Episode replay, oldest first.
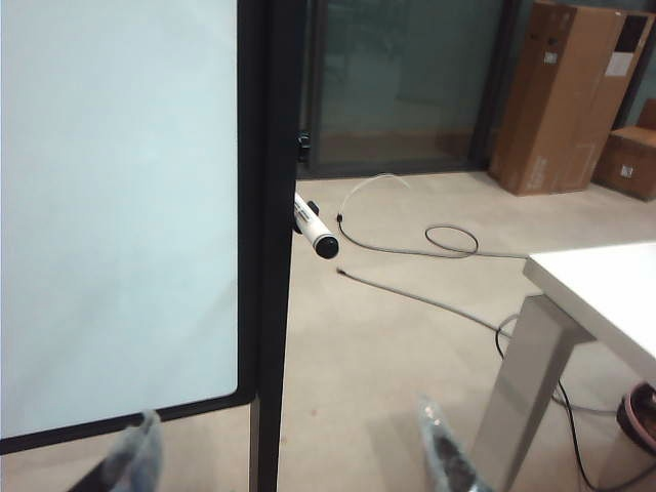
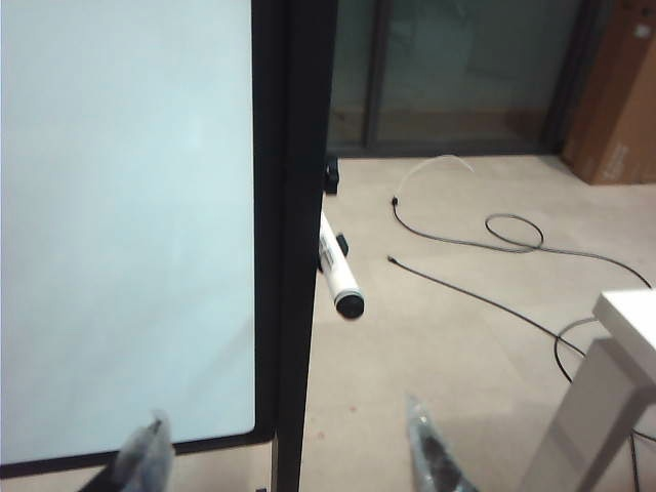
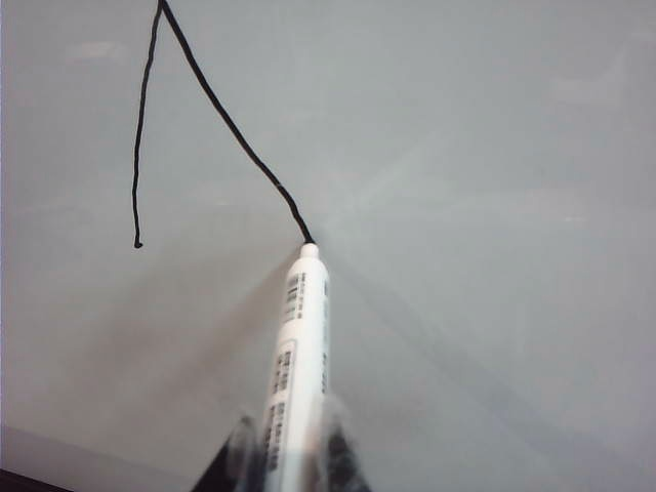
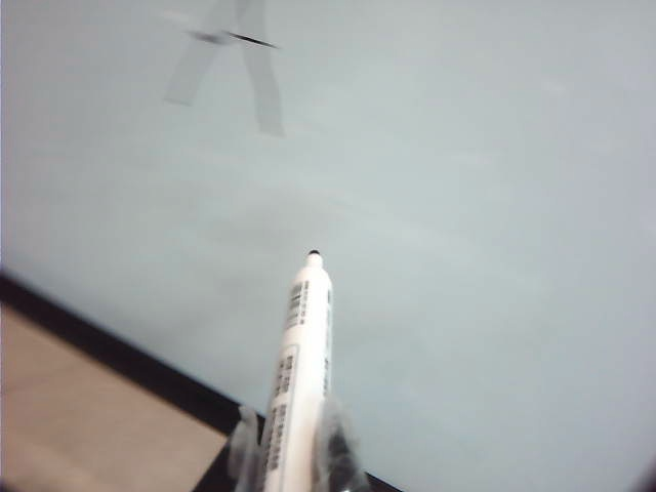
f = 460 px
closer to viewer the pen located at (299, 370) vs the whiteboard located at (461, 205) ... pen
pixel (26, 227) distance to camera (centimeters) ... 48.6
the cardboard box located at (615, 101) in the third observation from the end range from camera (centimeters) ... 220.1
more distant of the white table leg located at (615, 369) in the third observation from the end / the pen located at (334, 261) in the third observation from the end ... white table leg
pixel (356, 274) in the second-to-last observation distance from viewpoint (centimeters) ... 19.0
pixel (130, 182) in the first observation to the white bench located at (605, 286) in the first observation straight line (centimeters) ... 43.0
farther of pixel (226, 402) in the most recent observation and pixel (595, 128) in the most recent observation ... pixel (226, 402) in the most recent observation
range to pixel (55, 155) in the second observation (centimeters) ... 22.6
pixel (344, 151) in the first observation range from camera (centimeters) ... 248.4
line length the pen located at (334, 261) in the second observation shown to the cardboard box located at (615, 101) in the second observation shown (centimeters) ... 243.9
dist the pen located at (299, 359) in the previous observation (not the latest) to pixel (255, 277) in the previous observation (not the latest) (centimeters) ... 9.2
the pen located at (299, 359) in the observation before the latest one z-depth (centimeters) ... 11.8
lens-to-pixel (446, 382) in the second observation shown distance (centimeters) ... 125.8
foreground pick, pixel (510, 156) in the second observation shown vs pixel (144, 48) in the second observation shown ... pixel (144, 48) in the second observation shown
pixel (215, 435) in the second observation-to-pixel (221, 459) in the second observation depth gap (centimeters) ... 68.4
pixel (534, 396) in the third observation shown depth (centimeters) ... 19.4
